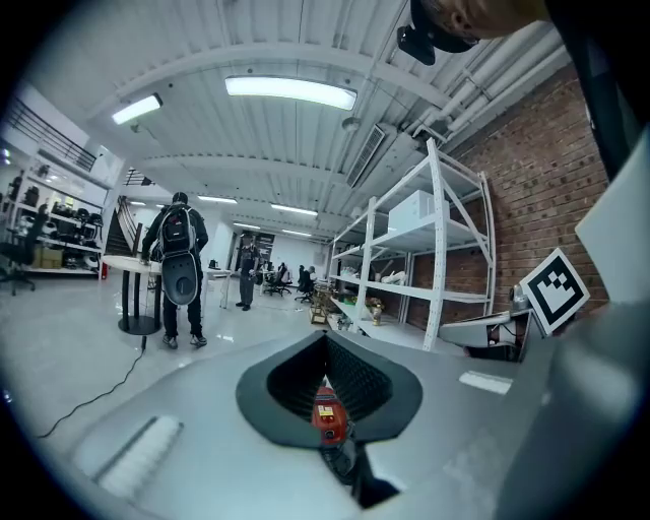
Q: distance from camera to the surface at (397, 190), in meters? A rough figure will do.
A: About 1.16 meters.
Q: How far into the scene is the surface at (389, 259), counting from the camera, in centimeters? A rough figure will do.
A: It's about 218 centimeters away.
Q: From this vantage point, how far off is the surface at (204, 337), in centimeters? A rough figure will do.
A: About 137 centimeters.
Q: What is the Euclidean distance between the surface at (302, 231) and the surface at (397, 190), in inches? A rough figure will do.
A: I'd say 157 inches.
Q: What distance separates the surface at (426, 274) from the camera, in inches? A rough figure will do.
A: About 57 inches from the camera.
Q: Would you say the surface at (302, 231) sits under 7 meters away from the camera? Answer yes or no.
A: Yes
